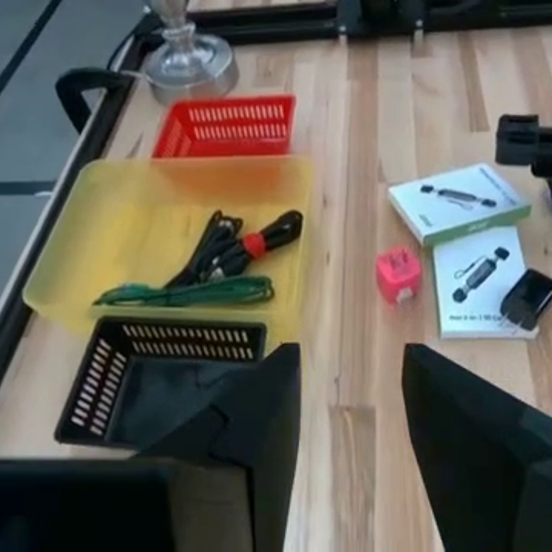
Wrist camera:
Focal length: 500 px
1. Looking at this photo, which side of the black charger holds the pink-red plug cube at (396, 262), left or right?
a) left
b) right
a
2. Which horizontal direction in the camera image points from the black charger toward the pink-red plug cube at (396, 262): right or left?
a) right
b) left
b
